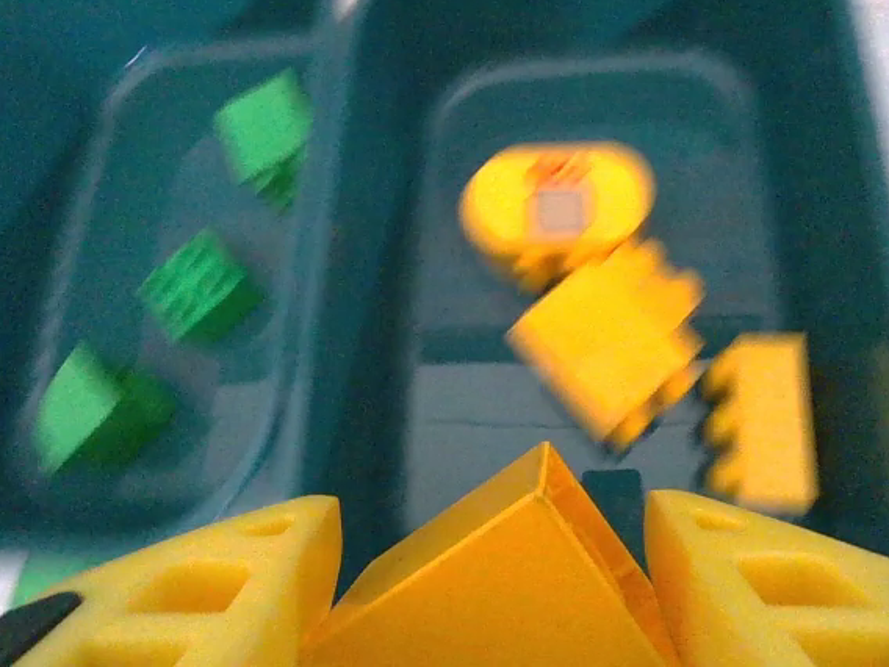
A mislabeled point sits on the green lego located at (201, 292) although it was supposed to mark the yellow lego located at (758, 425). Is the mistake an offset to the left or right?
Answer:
left
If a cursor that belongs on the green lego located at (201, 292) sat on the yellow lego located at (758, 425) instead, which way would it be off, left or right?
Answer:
right
